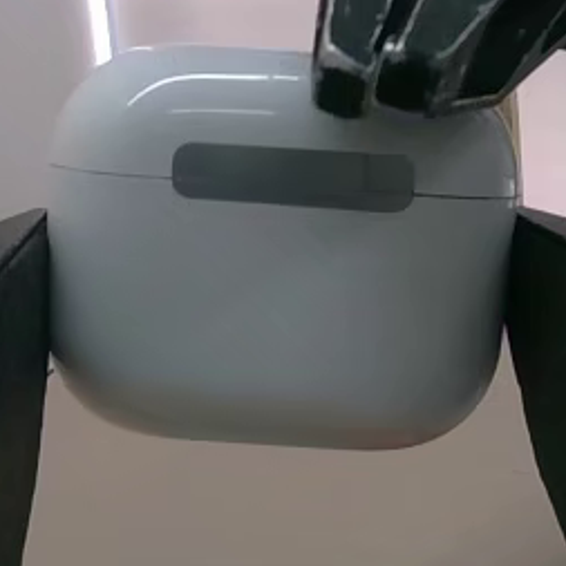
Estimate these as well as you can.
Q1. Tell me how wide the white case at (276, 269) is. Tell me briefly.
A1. Close to 4.7 centimetres.

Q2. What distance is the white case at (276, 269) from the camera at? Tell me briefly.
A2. About 8.9 centimetres from the camera.

